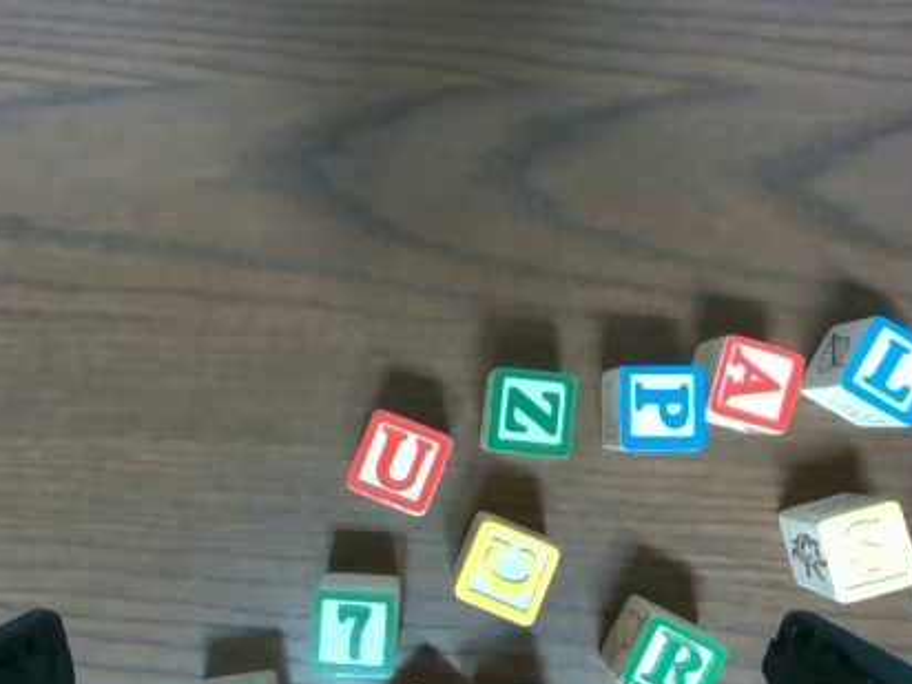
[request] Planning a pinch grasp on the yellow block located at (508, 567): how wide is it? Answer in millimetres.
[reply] 33
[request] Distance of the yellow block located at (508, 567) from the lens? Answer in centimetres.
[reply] 25.4
